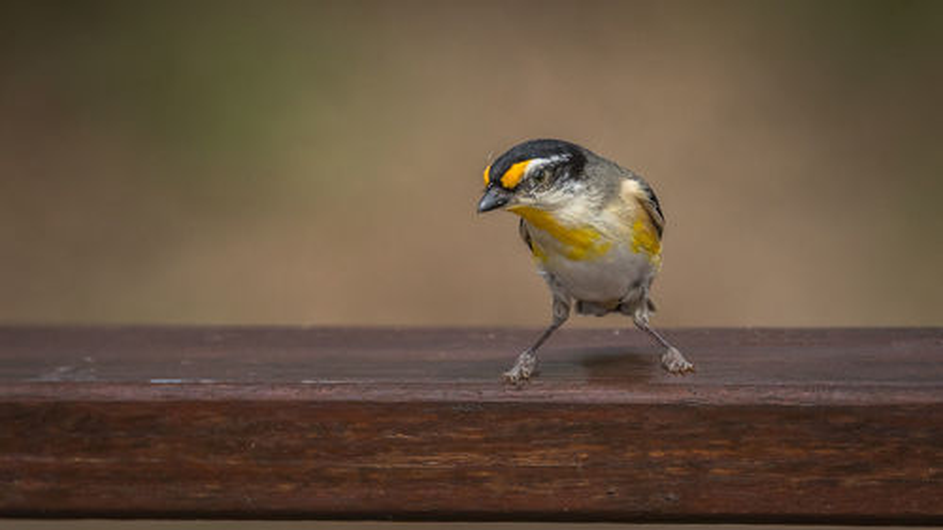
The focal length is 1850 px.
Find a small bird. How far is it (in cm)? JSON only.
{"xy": [581, 236], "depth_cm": 46.0}
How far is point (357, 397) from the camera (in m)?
0.430
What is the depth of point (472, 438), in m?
0.430
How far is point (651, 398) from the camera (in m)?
0.425
